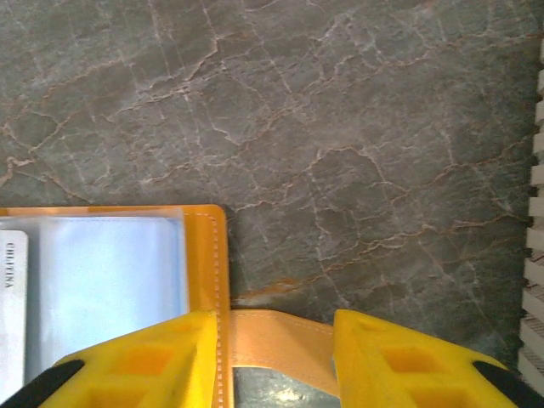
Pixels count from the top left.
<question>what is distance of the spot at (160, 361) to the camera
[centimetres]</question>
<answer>~7.1 cm</answer>
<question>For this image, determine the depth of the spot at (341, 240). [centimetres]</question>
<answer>~11.8 cm</answer>
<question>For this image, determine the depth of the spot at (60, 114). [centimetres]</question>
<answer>~14.0 cm</answer>
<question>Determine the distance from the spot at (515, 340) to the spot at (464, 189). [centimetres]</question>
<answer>~5.2 cm</answer>
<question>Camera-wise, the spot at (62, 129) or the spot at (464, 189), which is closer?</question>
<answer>the spot at (464, 189)</answer>
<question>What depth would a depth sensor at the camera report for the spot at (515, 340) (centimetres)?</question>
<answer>~10.8 cm</answer>
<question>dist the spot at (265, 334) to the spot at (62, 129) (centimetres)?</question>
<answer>~12.0 cm</answer>
